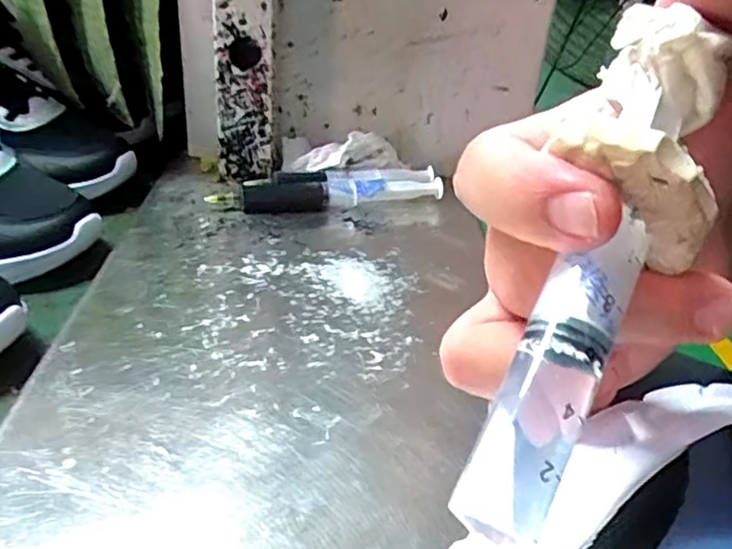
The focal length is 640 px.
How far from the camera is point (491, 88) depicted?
19.44 inches

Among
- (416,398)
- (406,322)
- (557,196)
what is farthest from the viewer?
(406,322)

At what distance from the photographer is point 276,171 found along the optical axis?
18.71 inches

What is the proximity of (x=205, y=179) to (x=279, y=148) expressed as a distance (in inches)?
2.47

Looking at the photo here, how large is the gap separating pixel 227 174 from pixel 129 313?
181mm

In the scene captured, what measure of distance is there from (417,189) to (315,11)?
0.146 metres

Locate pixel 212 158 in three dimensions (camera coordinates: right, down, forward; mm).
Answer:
(-123, -93, 513)

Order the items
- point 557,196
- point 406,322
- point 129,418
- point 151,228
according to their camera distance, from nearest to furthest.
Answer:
point 557,196 < point 129,418 < point 406,322 < point 151,228

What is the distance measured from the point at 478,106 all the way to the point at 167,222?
0.832 feet

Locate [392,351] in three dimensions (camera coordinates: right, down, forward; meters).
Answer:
(0.013, 0.039, 0.326)

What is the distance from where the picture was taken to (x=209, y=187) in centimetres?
48.1

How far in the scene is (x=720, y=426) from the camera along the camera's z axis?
161 millimetres

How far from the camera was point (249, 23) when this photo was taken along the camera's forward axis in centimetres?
42.9

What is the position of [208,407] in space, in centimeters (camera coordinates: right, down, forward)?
(-6.9, 5.8, 28.0)

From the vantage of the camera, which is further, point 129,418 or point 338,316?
point 338,316

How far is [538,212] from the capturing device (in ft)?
0.413

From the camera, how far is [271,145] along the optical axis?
479 mm

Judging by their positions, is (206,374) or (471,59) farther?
(471,59)

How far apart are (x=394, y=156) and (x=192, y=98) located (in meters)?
0.161

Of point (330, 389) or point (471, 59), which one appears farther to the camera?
point (471, 59)

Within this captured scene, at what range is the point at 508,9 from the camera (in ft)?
1.515

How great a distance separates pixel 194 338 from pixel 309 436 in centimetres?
8.7

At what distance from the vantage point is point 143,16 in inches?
18.59
